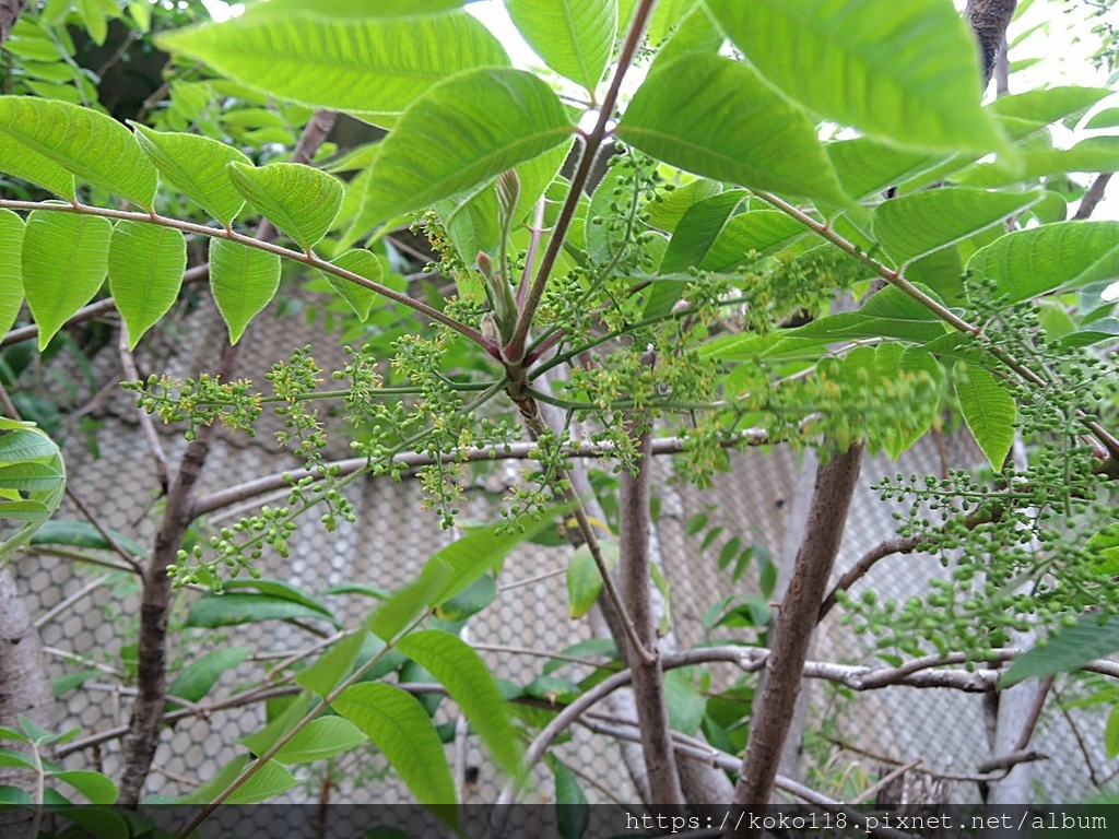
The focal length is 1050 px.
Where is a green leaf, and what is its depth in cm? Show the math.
Location: (341, 55)
Edges: (156, 42), (506, 61)
Apparent span = sqrt((506 - 156)^2 + (61 - 42)^2) = 351 px
Real span ≈ 11.4 cm
Distance from the camera = focal length * real span / apparent span = 1050 * 11.4 / 351 = 34.1 cm
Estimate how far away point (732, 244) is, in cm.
40.4
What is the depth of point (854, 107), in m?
0.292
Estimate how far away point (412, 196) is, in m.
0.323
